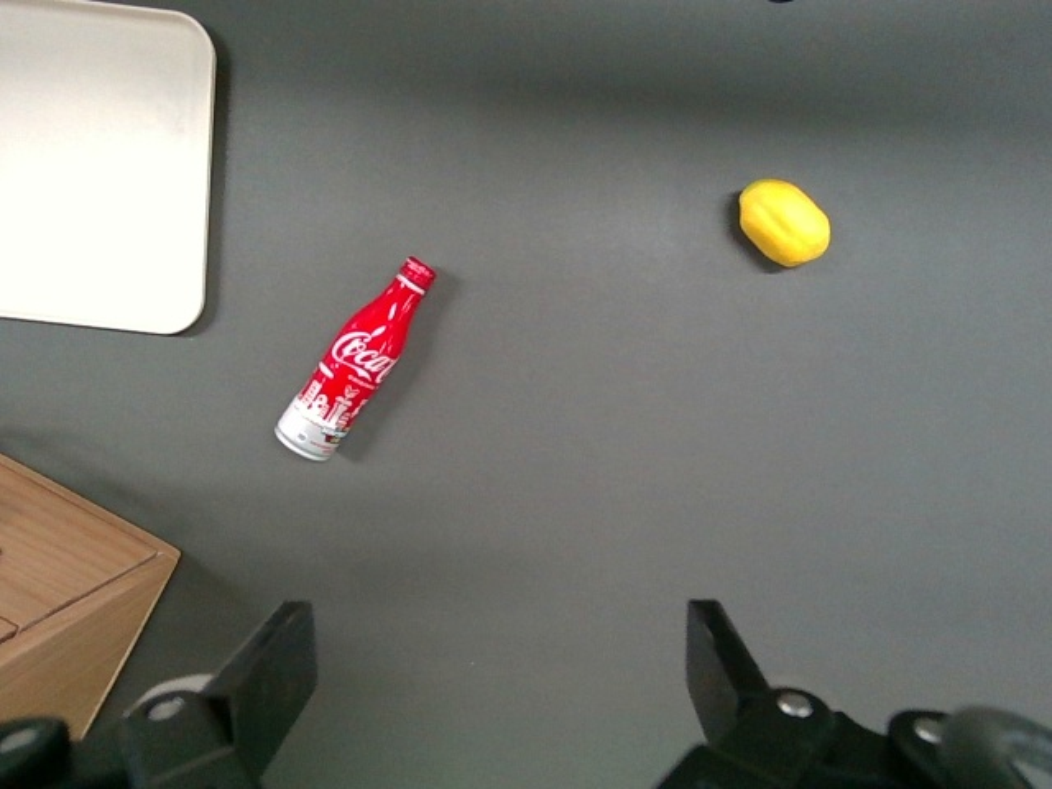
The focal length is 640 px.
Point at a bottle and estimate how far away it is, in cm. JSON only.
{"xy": [364, 352], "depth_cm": 50.8}
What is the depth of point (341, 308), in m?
0.556
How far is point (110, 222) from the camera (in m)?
0.546
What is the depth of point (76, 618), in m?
0.445
